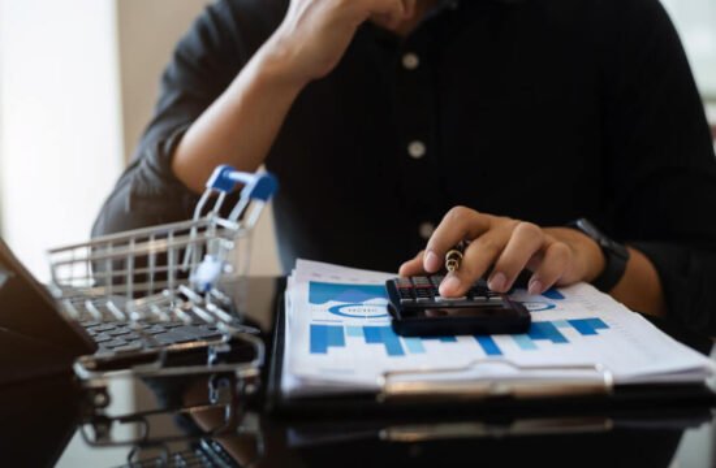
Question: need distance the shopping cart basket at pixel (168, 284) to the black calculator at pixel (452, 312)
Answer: Approximately 15 centimeters

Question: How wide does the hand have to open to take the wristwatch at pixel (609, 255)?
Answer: Approximately 3 centimeters

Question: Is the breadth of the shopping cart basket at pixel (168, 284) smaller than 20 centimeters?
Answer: Yes

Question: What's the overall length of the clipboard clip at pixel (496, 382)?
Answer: Approximately 11 centimeters

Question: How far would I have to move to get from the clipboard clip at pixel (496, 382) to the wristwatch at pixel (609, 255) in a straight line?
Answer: Approximately 29 centimeters

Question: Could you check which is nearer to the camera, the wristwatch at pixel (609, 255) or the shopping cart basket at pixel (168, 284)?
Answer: The shopping cart basket

